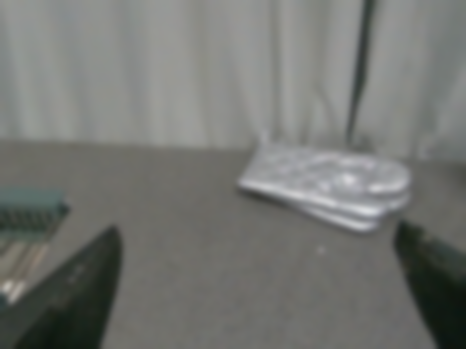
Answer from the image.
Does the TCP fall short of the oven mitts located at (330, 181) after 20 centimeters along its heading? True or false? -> True
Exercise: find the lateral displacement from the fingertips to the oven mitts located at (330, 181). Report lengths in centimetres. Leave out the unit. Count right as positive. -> +15.7
